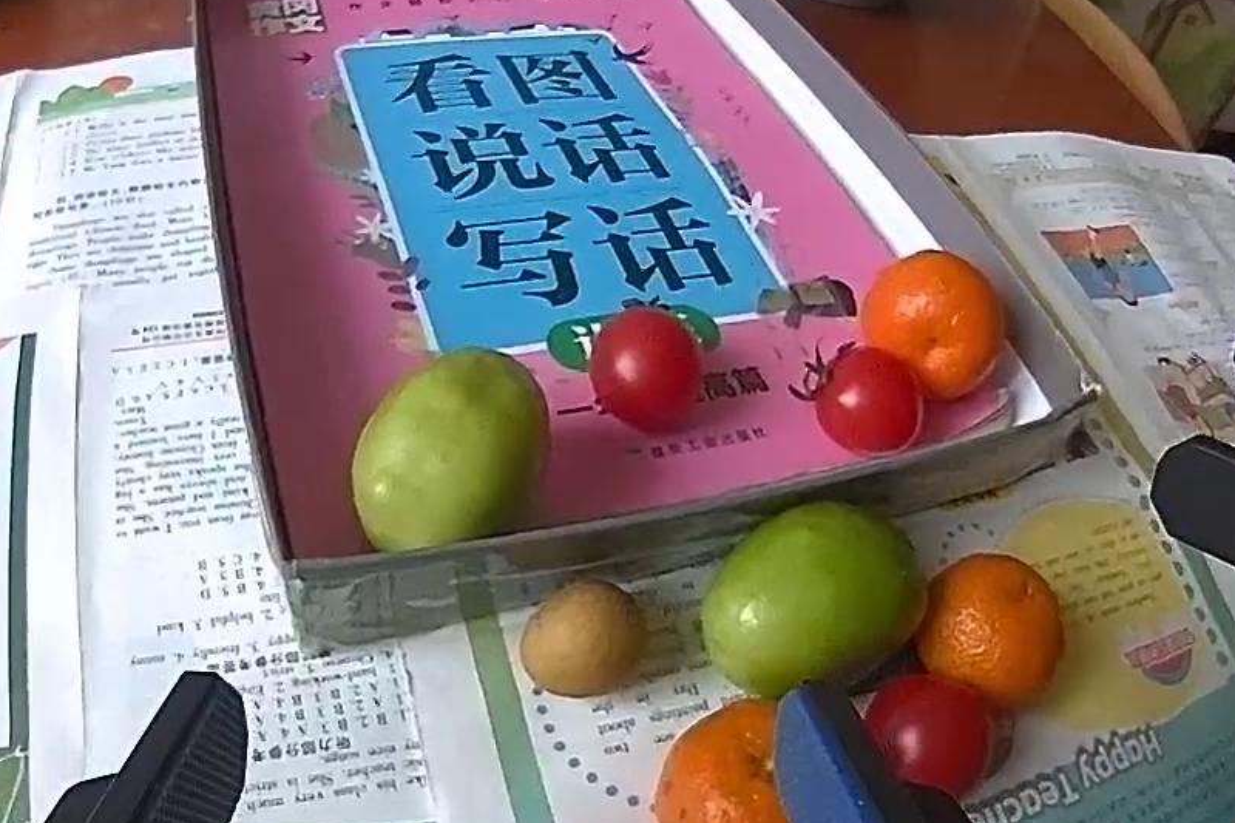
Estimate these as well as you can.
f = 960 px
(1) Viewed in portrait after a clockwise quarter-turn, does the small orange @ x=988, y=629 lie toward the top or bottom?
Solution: bottom
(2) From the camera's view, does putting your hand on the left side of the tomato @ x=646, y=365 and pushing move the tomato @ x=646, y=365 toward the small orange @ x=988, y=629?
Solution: yes
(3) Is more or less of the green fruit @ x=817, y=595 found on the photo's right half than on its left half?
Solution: more
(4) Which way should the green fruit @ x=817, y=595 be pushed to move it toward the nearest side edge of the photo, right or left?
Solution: right
